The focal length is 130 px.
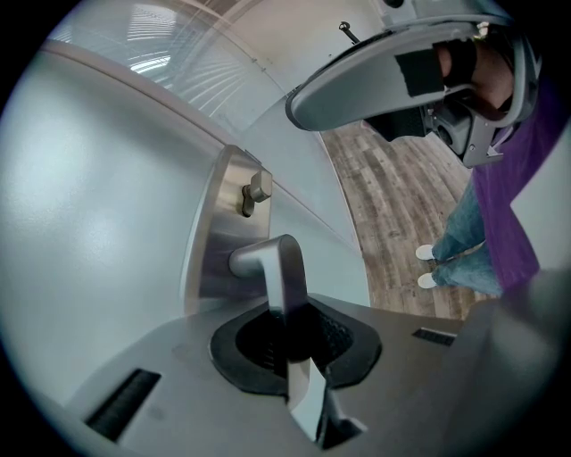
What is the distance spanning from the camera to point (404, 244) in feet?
2.388

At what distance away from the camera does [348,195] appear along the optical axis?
110.5 centimetres

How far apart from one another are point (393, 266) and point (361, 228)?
0.354m

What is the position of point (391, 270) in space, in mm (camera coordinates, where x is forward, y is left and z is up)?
(734, -674, -278)

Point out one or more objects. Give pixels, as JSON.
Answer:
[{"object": "metal backplate", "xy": [219, 233]}, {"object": "small lock knob", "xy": [256, 189]}]

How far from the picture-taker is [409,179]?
0.800 metres

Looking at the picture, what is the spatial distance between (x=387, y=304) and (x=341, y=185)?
103.3 cm

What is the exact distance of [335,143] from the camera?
4.609 ft

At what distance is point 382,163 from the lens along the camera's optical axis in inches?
38.57

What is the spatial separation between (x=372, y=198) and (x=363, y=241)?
35.7 cm

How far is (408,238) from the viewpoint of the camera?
72.1cm

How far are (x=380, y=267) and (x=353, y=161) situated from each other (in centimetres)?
100.5

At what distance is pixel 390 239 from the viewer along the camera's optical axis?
0.797 metres

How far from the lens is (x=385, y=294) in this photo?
70.7cm

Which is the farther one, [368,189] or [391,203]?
[368,189]

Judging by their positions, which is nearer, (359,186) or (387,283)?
(387,283)

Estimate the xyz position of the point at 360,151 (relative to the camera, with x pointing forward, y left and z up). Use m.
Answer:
(1.153, -0.733, 0.775)

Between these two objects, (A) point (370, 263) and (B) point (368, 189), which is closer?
(A) point (370, 263)
